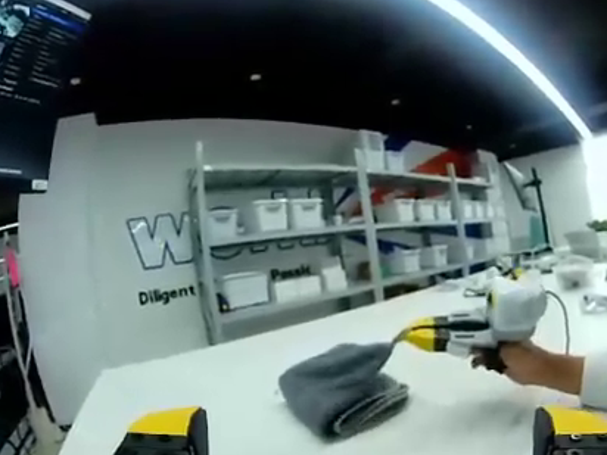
Depth check: which is nearer the camera, the point at (x=517, y=164) or the point at (x=186, y=389)? Reply in plain English. Answer: I'd say the point at (x=186, y=389).
Determine whether the point at (x=551, y=43) or the point at (x=268, y=390) is closer to the camera. Reply in plain English. Answer: It's the point at (x=268, y=390).
Depth estimate for the point at (x=606, y=243), please. [metres] Reply in plain English. Answer: Around 2.06 m.
